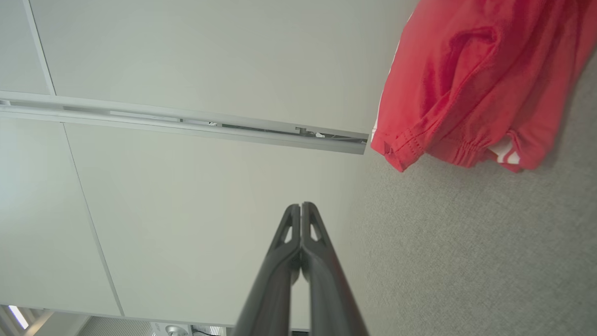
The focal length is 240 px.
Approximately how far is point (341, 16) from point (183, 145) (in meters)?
0.54

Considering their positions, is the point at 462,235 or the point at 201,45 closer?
the point at 462,235

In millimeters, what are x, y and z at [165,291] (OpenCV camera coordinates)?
(-557, 514, 958)

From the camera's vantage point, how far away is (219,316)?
1024 millimetres

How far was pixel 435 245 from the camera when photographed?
231 mm

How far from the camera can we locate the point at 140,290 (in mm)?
943

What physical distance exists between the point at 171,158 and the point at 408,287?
715 mm

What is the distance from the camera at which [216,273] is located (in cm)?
90.4

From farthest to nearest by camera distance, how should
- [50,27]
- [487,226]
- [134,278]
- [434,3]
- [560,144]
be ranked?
[134,278]
[50,27]
[434,3]
[487,226]
[560,144]

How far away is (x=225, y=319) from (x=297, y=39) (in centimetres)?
112.2

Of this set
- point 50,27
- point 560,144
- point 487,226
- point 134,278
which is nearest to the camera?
point 560,144

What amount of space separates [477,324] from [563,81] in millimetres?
179

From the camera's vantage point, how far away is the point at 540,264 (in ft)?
0.47

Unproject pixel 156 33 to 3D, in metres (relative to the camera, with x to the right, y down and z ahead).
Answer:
(-0.349, -0.331, 0.613)

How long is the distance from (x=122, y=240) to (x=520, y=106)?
3.535 ft

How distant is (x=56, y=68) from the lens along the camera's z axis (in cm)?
62.3

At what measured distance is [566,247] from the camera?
130 millimetres

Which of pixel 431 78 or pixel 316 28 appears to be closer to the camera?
pixel 431 78

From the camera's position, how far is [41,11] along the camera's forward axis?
57.4 cm

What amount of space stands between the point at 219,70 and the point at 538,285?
2.280 feet

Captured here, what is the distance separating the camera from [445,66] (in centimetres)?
16.9

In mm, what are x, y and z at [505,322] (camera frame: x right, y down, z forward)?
(144, 108, 155)

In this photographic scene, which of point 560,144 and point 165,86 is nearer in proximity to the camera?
point 560,144
